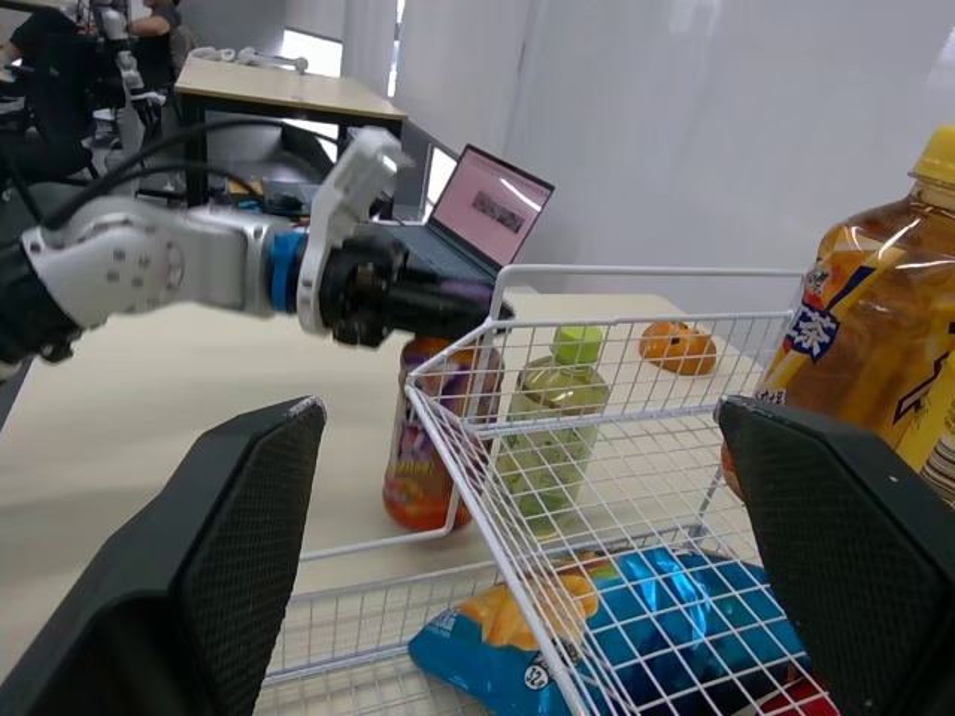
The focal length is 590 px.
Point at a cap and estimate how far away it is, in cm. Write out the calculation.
Location: (578, 343)
Edges: (552, 345), (602, 345)
Span in the image = 602 − 552 = 50 px
True span ≈ 2.8 cm
Depth = focal length × true span ÷ span in the image = 590 × 2.8 ÷ 50 = 33.0 cm
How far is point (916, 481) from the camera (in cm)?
6.7
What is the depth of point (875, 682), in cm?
6.4
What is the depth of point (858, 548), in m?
0.07
